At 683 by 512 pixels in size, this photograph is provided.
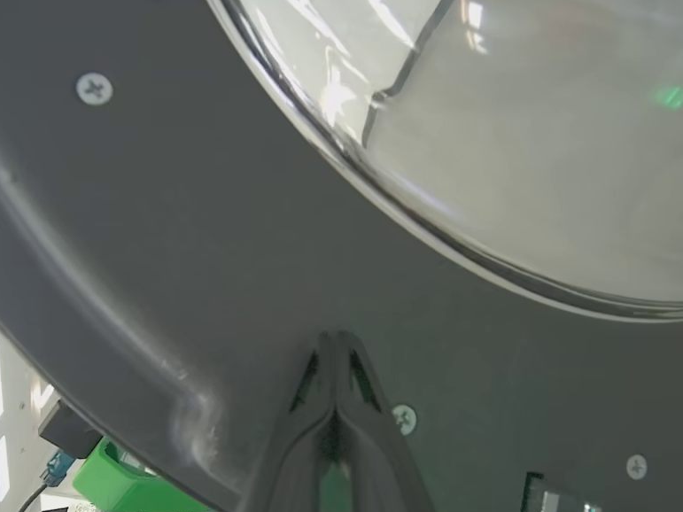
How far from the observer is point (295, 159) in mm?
108

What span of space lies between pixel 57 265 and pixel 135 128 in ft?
0.118

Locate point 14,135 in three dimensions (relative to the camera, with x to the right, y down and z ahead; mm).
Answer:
(-71, -27, 90)

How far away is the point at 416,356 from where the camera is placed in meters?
0.108

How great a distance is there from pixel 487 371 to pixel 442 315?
20 mm

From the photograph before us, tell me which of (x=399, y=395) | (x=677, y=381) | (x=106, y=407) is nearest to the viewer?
(x=106, y=407)

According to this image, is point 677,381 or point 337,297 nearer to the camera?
point 337,297

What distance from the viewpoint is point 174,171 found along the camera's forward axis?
0.326 ft

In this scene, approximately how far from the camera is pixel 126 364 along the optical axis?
0.294 feet

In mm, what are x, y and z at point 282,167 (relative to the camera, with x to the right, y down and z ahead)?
(-15, -22, 106)

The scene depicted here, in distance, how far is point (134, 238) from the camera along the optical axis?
0.095 meters

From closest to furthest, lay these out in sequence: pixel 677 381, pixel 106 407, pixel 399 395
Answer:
pixel 106 407 → pixel 399 395 → pixel 677 381

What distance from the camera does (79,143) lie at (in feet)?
0.311

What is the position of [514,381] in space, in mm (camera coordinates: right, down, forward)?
(46, 34, 117)

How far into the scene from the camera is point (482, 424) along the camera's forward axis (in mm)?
112

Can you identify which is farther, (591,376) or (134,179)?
(591,376)

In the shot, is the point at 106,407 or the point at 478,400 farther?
the point at 478,400

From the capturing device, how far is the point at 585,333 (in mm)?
129

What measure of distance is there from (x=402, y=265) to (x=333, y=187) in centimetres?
2.6

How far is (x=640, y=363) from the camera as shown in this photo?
13.0cm

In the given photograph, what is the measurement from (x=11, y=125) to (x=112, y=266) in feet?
0.124

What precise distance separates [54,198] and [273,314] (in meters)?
0.054
